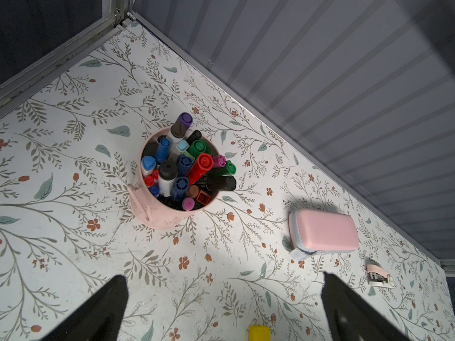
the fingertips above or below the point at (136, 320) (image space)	above
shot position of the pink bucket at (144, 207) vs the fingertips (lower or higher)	higher
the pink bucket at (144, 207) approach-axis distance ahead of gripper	9.8 centimetres
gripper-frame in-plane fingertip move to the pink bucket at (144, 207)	7.7 centimetres left / 3.1 centimetres down
